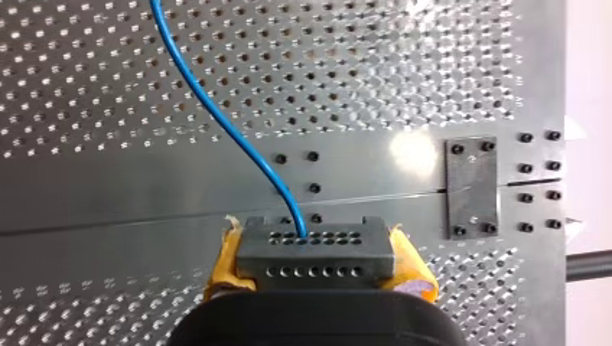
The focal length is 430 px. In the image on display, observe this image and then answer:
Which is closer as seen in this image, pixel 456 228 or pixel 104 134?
pixel 104 134

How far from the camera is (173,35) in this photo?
386mm

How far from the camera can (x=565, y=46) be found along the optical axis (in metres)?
0.425

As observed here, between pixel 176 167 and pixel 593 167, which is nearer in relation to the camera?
pixel 176 167

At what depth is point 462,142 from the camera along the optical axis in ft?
1.379

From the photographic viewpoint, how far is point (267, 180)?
1.343ft

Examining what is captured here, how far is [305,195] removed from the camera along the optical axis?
0.414m

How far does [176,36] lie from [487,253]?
0.362m

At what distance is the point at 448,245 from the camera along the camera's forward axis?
0.435m

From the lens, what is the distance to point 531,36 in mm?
420

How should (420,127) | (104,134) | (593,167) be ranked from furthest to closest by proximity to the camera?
(593,167) → (420,127) → (104,134)

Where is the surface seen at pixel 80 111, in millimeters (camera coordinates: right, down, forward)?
(-201, -65, 385)

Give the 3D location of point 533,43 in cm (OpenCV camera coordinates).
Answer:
(21.7, -13.6, 42.1)

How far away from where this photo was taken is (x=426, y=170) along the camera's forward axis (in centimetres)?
42.4

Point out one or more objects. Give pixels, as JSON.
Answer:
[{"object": "blue cable", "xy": [223, 117]}, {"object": "grey connector block", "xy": [347, 254]}]

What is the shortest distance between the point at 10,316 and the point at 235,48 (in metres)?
0.320

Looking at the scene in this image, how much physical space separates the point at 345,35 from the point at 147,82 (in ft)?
0.603

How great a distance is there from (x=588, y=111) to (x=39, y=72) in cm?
52.7
